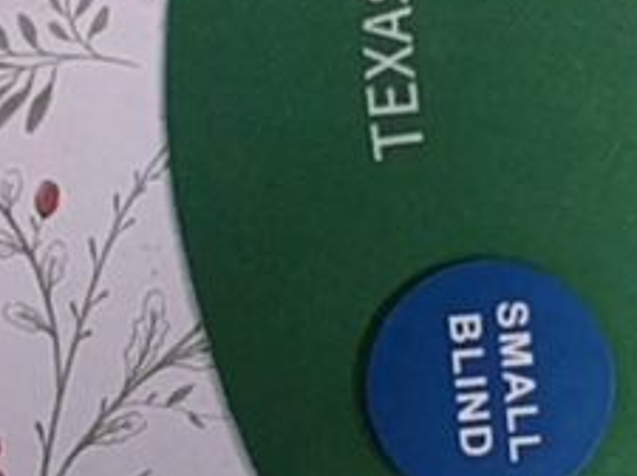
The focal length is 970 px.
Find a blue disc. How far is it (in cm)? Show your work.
Position in the image: (488, 375)
Edge pixels: (369, 385), (612, 385)
Span in pixels = 612 - 369 = 243 px
Physical span: about 4.8 cm
Depth = focal length * physical span / span in pixels = 970 * 4.8 / 243 = 19.2 cm
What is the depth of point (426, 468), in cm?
18.3
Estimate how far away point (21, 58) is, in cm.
20.0
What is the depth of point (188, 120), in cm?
19.7
